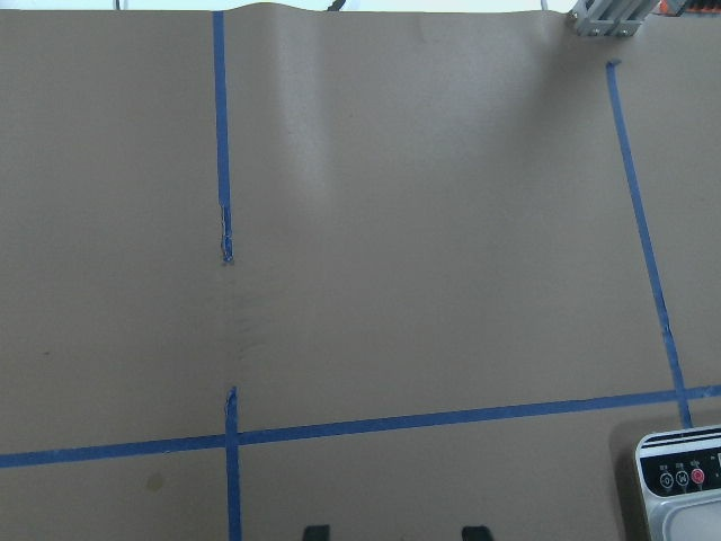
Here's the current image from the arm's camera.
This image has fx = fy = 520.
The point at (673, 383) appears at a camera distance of 18.9 inches.
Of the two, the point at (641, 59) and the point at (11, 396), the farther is the point at (641, 59).
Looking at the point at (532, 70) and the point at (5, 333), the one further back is the point at (532, 70).
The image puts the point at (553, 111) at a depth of 20.9 inches.
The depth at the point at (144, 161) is 18.5 inches.
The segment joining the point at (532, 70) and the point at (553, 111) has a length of 1.9 inches.
